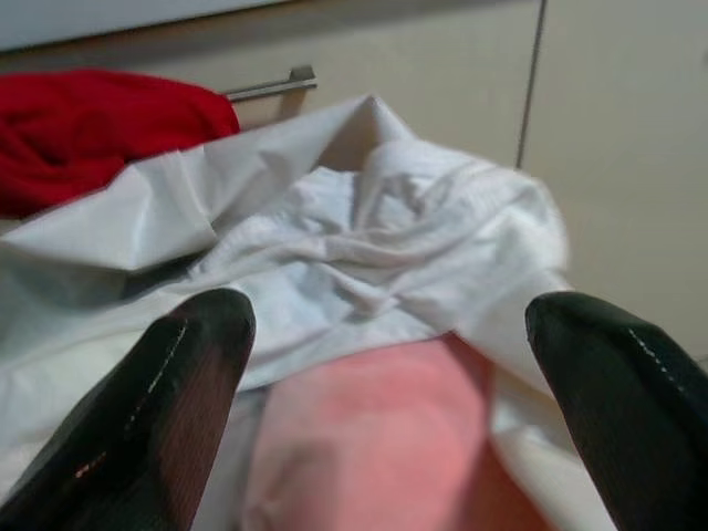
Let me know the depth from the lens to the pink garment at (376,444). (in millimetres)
196 millimetres.
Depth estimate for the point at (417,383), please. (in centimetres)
21.4 centimetres.
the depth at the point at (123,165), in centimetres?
25.5 centimetres.
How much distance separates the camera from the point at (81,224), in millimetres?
210 millimetres.
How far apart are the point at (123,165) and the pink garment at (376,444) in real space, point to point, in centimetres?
20.6 centimetres.
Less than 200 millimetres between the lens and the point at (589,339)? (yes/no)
Yes.
